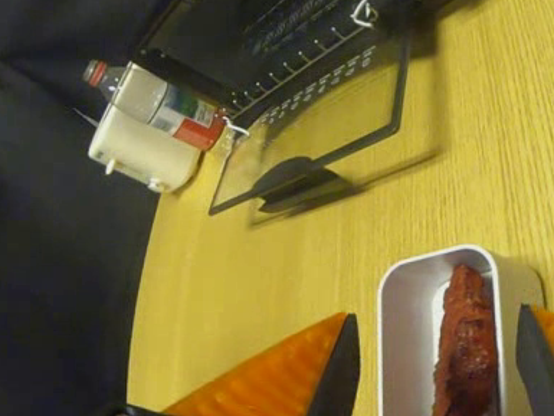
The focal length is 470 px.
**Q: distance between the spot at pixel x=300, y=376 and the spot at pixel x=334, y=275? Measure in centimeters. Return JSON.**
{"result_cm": 22.8}

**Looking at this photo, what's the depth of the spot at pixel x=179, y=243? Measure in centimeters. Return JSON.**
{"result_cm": 68.6}

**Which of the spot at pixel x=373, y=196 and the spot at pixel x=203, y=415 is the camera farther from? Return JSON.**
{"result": "spot at pixel x=373, y=196"}

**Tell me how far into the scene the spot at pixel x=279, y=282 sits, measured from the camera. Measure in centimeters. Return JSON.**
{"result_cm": 40.5}

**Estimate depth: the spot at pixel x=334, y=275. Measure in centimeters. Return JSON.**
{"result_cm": 34.1}

